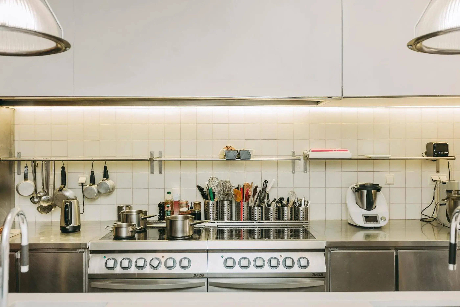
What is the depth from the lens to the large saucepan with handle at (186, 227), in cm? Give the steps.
Opposite edges: (165, 221), (209, 221)
True size across the line of sight ~ 26.7 cm
Apparent size = 209 - 165 = 44 px
Focal length ~ 360 px
Distance = focal length * true size / apparent size = 360 * 26.7 / 44 = 218.5 cm
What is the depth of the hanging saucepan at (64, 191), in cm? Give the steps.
Opposite edges: (62, 165), (76, 199)
True size across the line of sight ~ 26.8 cm
Apparent size = sqrt((76 - 62)**2 + (199 - 165)**2) = 37 px
Distance = focal length * true size / apparent size = 360 * 26.8 / 37 = 260.8 cm
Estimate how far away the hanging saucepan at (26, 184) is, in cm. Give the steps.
Opposite edges: (27, 166), (16, 192)
True size across the line of sight ~ 20.5 cm
Apparent size = sqrt((27 - 16)**2 + (192 - 166)**2) = 28 px
Distance = focal length * true size / apparent size = 360 * 20.5 / 28 = 263.6 cm
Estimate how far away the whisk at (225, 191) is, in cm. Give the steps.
Opposite edges: (224, 179), (224, 200)
True size across the line of sight ~ 15.2 cm
Apparent size = 200 - 179 = 21 px
Distance = focal length * true size / apparent size = 360 * 15.2 / 21 = 260.6 cm
